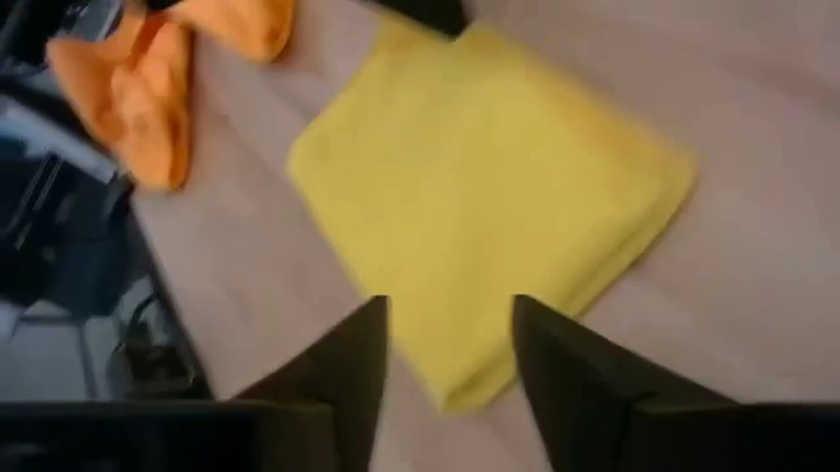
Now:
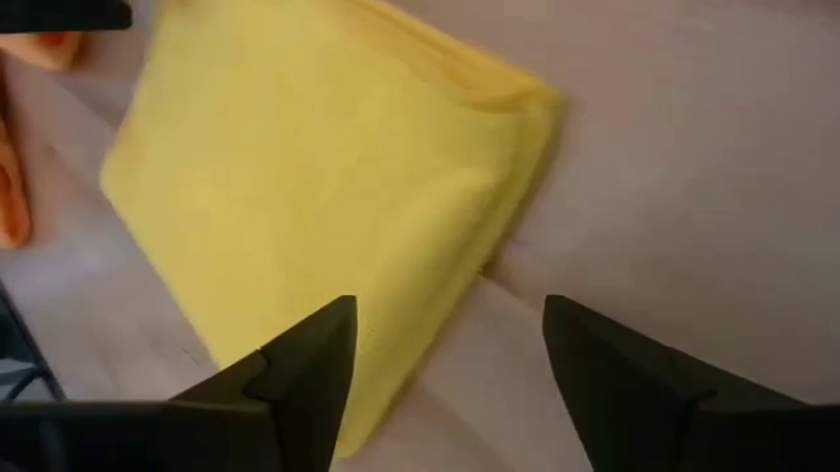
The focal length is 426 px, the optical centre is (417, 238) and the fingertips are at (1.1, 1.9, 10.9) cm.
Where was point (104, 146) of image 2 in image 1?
[292, 134]
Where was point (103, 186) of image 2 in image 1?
[287, 168]
